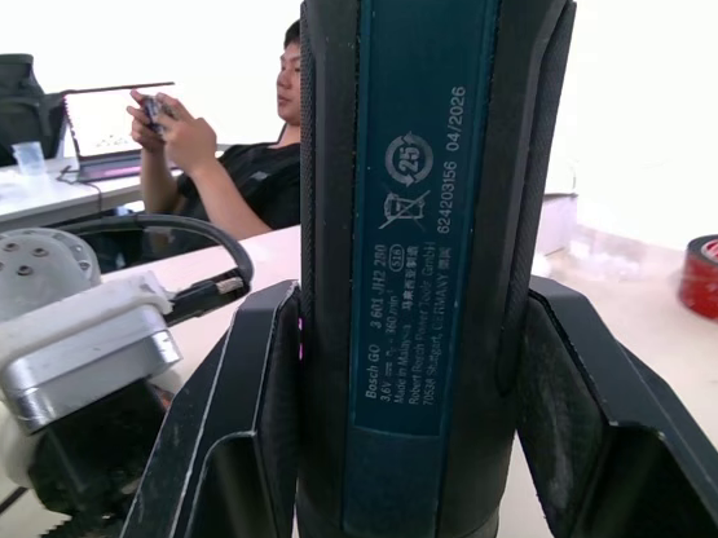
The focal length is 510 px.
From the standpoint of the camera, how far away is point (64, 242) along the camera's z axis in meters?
0.199

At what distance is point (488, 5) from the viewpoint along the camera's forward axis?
58mm

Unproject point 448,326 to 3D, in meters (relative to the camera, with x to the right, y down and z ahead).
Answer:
(0.012, 0.008, 0.069)

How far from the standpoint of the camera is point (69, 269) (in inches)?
7.38

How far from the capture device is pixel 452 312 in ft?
0.226

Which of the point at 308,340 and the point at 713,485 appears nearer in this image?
the point at 713,485

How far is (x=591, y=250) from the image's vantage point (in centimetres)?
53.0

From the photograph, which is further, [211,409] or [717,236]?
[717,236]

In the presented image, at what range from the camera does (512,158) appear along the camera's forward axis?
0.063 m

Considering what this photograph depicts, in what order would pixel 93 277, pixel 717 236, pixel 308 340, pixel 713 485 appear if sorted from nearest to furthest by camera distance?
pixel 713 485 < pixel 308 340 < pixel 93 277 < pixel 717 236

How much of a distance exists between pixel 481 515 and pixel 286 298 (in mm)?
49

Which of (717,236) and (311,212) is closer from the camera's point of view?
(311,212)

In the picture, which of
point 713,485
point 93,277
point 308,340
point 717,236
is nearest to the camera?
point 713,485

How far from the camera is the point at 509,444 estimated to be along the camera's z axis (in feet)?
0.269

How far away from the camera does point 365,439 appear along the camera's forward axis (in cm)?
7.6

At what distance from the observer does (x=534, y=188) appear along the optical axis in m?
0.065

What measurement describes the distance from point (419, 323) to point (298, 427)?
2.8 centimetres

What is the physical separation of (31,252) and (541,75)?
19.4 centimetres

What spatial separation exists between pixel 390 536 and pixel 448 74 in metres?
0.070

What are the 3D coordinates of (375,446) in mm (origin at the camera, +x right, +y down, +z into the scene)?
(3, 27, 76)

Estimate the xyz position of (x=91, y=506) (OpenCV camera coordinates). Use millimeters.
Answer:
(-79, 70, 144)

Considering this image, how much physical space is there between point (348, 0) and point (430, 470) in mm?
66
